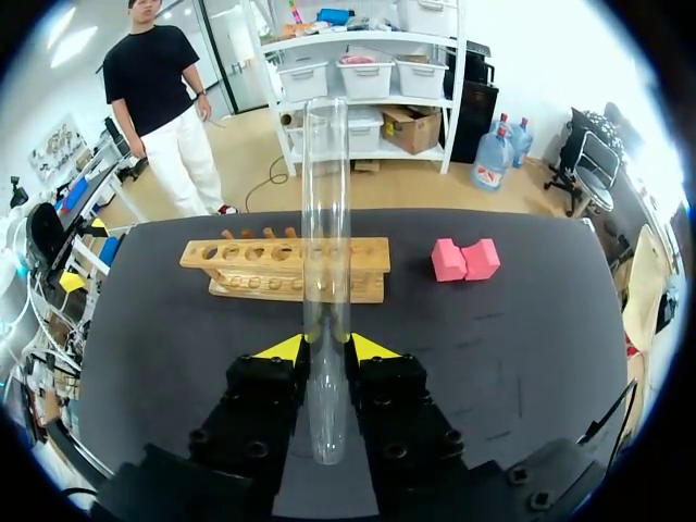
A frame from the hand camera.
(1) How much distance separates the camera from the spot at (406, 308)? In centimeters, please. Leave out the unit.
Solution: 26.4
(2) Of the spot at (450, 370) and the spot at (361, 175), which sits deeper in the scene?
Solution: spot at (361, 175)
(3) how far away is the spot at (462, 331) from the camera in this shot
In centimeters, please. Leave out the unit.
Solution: 23.7
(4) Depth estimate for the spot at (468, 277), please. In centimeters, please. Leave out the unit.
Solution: 26.6
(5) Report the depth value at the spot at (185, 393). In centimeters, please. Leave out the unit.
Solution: 21.8
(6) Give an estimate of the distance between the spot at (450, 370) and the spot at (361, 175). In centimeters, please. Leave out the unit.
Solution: 152.0
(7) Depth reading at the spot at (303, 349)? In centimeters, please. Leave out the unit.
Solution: 9.0
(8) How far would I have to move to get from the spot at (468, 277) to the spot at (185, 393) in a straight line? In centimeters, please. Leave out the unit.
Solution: 41.1
